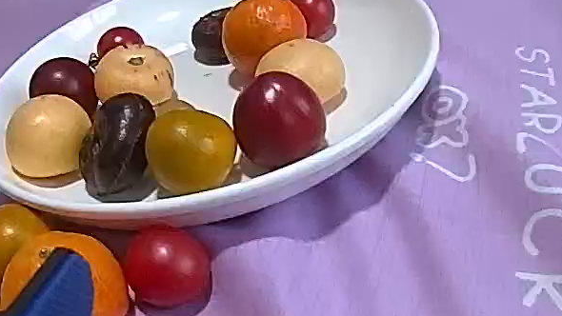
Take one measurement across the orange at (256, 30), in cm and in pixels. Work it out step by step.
Actual span ≈ 4.6 cm
Edges: (225, 52), (294, 4)
Span in pixels = √((294 − 225)² + (52 − 4)²) = 84 px
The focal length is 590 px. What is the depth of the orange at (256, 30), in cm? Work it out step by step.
Depth = focal length × actual span / span in pixels = 590 × 4.6 / 84 = 32.3 cm
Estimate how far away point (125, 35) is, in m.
0.356
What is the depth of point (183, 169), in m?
0.233
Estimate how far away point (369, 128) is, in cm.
22.8
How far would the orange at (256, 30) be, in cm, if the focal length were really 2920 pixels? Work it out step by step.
Depth = focal length × actual span / span in pixels = 2920 × 4.6 / 84 = 159.9 cm
